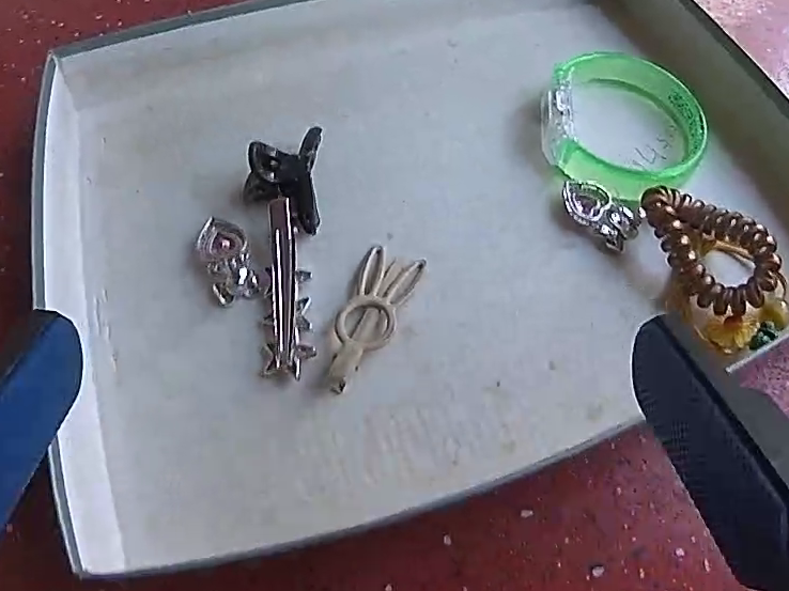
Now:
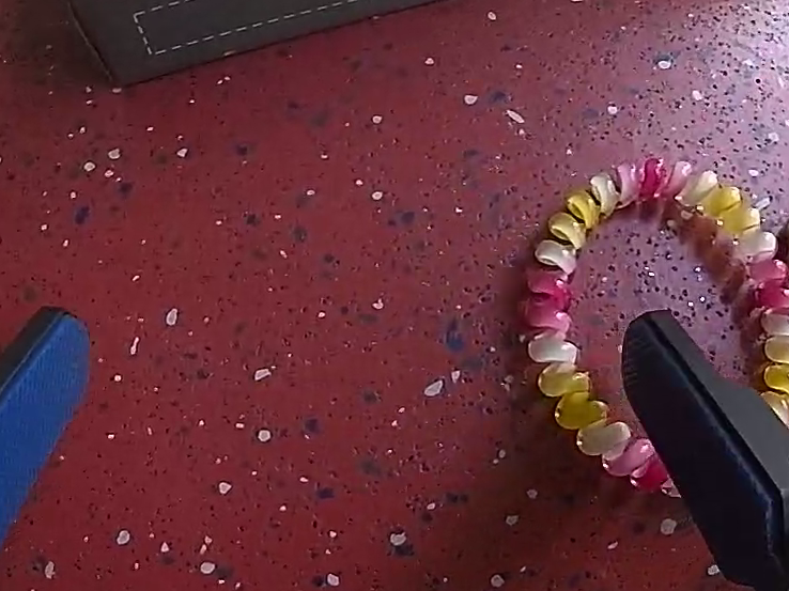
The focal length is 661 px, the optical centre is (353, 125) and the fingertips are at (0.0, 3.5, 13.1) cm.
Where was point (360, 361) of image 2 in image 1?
out of view
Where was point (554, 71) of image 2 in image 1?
out of view
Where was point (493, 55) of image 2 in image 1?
[444, 579]
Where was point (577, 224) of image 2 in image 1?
out of view
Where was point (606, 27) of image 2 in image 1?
[550, 541]
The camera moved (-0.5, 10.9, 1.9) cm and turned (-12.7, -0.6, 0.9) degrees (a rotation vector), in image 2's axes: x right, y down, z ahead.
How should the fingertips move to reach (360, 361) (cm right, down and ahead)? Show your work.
Same point in image 1: out of view, so can't triangulate
Depth by eye ≈ 12.2 cm
Right of the camera ≈ 0.1 cm
Down from the camera ≈ 4.6 cm
Offset = (right, down, depth) - fingertips = (0.1, 4.6, 12.2) - (0.0, 3.5, 13.1) = (0.1, 1.1, -0.9) cm
Between the fingers? yes
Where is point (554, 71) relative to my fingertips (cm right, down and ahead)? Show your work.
Same point in image 1: out of view, so can't triangulate
Depth by eye ≈ 15.6 cm
Right of the camera ≈ 4.9 cm
Down from the camera ≈ -1.3 cm
Offset = (right, down, depth) - fingertips = (4.9, -1.3, 15.6) - (0.0, 3.5, 13.1) = (4.9, -4.8, 2.5) cm
Between the fingers? no
